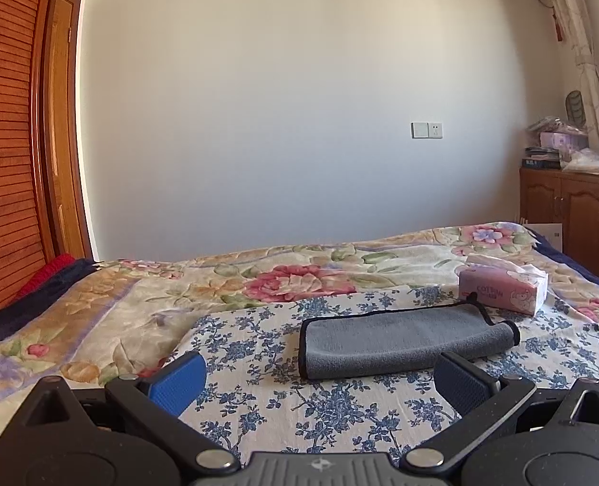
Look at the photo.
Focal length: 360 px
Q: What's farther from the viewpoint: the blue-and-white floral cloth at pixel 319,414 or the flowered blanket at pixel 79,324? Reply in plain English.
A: Farther: the flowered blanket
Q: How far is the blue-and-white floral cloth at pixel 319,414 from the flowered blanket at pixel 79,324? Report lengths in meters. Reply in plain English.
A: Roughly 0.524 metres.
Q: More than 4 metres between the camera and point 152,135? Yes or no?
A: No
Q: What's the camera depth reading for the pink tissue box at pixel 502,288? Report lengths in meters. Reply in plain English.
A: Roughly 0.513 metres.
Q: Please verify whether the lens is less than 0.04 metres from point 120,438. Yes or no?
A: No
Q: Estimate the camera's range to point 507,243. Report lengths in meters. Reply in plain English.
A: Roughly 0.935 metres.
